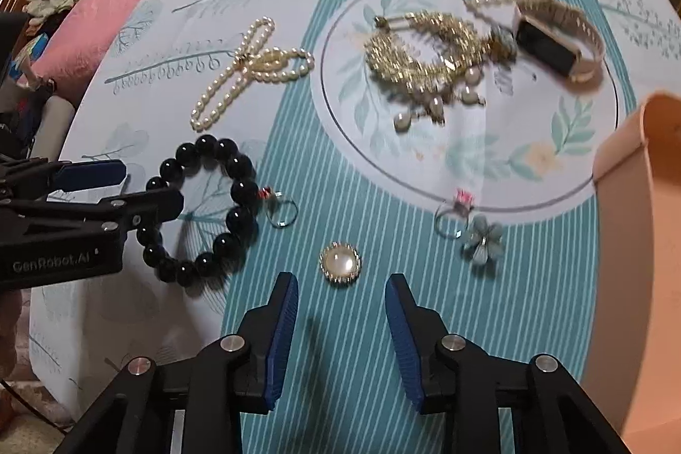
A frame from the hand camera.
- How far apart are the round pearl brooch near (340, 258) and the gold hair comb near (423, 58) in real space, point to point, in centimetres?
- Just about 12.4 centimeters.
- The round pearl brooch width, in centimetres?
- I'd put it at 1.9 centimeters.
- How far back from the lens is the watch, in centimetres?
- The watch sits about 13.5 centimeters away.
